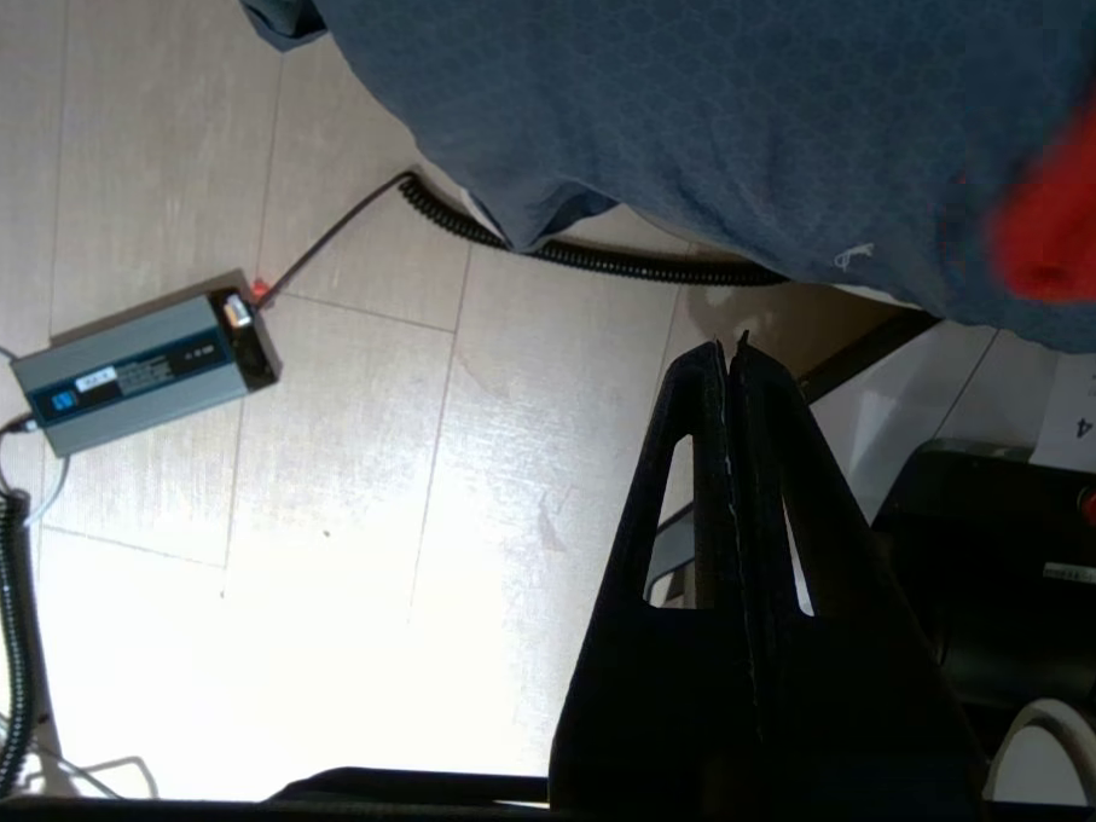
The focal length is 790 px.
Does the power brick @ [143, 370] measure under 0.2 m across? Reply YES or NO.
YES.
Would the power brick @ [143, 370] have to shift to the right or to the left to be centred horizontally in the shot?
Right.
